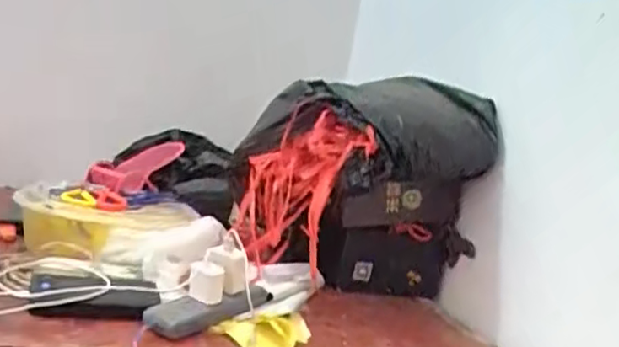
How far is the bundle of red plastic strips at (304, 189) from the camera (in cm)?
108.5
